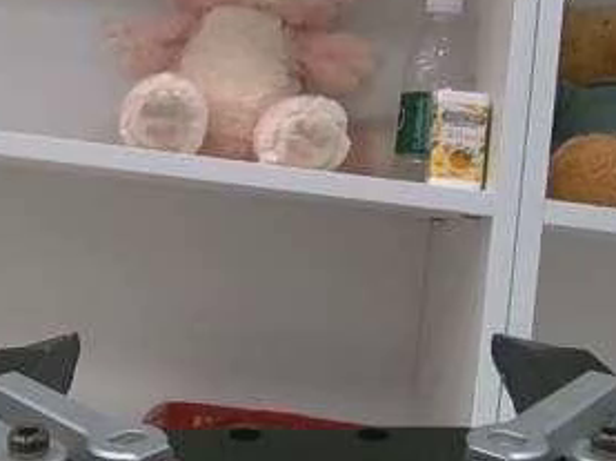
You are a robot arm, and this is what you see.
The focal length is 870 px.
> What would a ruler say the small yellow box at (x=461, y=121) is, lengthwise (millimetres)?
I'd say 75 millimeters.
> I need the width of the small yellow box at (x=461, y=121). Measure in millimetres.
I'd say 46 millimeters.
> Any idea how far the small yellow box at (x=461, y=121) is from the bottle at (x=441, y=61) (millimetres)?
About 94 millimeters apart.
